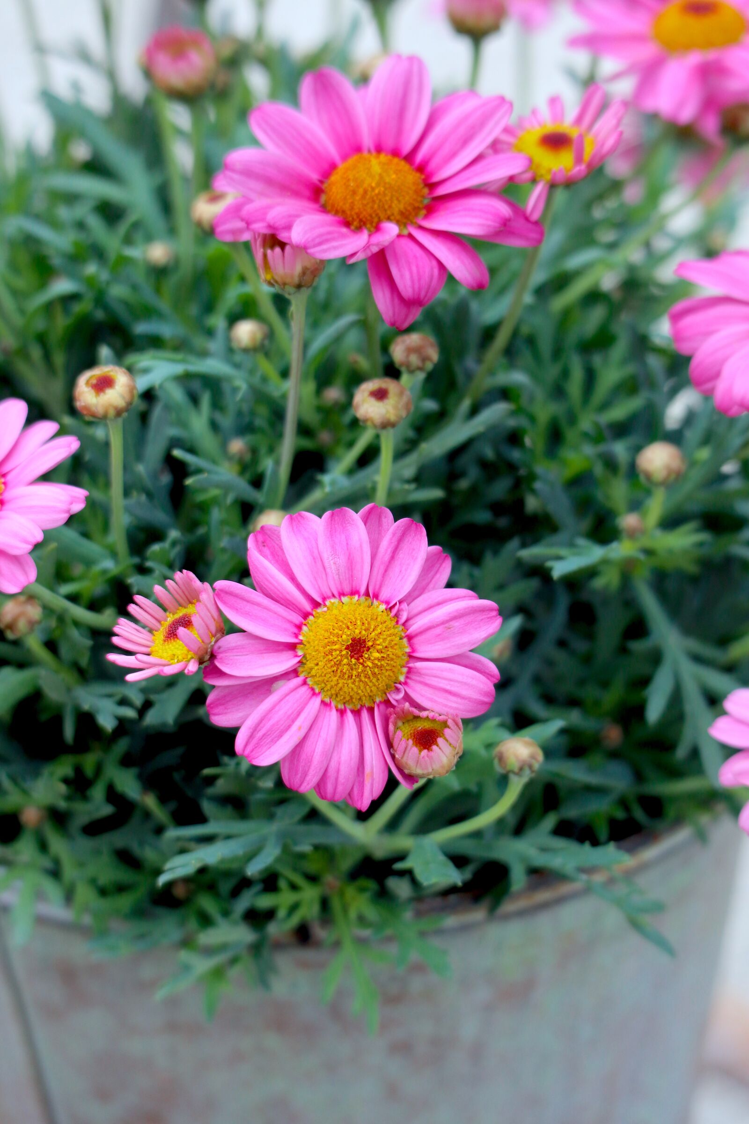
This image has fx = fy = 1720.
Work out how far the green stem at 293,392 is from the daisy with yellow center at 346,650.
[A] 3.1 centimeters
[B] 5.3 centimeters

B

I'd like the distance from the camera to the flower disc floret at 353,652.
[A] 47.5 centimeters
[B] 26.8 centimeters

B

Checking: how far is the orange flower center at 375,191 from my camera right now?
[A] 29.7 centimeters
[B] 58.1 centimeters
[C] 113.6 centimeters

A

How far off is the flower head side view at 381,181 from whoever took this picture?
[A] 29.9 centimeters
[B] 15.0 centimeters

A

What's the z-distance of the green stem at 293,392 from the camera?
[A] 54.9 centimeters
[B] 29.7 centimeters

B

